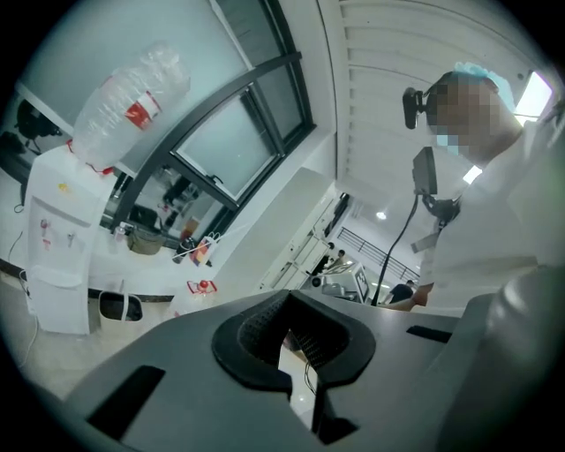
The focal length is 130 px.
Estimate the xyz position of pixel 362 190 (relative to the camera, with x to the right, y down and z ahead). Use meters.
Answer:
(1.665, -0.783, 2.610)

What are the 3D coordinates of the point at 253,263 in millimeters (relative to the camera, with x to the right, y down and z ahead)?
(-301, 354, 1221)

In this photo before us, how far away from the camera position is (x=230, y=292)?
118.9 cm

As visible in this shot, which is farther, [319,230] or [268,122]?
[319,230]

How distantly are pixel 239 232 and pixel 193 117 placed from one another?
1109 millimetres

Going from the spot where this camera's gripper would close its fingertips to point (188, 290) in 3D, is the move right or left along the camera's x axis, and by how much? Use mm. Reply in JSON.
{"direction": "left", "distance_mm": 666}

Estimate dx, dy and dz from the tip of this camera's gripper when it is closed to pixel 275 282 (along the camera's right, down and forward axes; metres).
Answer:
(-0.136, 0.689, 1.581)

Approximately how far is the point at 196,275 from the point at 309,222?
48.27 inches

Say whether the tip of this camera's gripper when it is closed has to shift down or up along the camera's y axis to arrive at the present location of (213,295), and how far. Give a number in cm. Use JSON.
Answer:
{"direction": "down", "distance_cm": 46.0}

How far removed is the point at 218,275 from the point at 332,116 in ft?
7.85

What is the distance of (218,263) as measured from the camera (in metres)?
1.33

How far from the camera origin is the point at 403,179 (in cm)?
171.6

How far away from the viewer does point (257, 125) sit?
1146mm

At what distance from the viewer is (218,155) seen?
1036 mm

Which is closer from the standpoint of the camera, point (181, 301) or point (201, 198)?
point (181, 301)

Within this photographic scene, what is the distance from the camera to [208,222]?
1.52 meters

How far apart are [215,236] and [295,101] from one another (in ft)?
6.51

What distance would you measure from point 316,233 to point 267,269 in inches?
34.46

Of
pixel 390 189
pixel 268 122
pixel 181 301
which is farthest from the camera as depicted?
pixel 390 189

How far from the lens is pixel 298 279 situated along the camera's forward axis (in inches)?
65.85

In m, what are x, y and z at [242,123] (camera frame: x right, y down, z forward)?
(-0.398, -0.954, 1.020)

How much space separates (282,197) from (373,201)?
2.20 meters

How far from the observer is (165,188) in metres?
0.92

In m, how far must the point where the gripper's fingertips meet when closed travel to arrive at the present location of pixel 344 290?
0.12

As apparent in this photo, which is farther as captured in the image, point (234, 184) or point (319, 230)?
point (319, 230)

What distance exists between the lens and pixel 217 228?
148.3 centimetres

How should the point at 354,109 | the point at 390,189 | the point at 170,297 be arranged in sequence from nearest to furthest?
the point at 170,297, the point at 354,109, the point at 390,189
